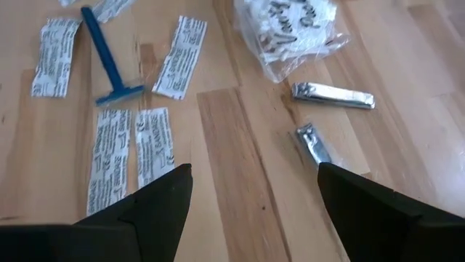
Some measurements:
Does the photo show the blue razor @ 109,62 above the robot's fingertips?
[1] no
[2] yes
2
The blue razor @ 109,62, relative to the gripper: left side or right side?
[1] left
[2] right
1
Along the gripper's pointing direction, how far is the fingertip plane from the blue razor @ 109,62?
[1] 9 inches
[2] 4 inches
2
